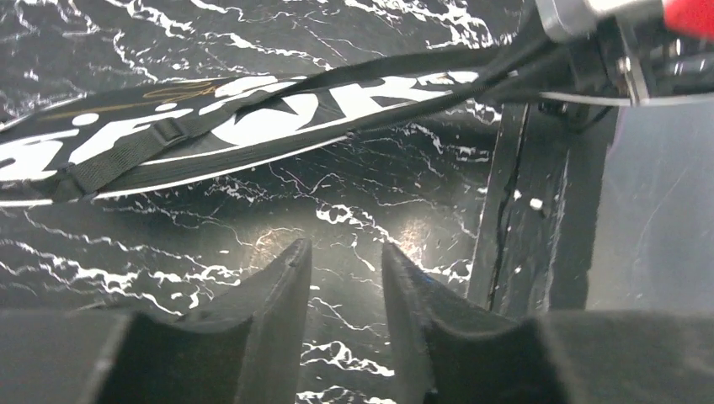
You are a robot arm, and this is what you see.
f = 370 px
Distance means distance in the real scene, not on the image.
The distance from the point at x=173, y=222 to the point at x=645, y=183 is 61.8 cm.
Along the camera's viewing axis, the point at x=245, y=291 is 9.2 cm out.
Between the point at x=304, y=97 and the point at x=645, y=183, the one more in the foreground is the point at x=304, y=97.
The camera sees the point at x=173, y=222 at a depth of 41.7 cm.
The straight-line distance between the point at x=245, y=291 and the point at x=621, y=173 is 57.2 cm.
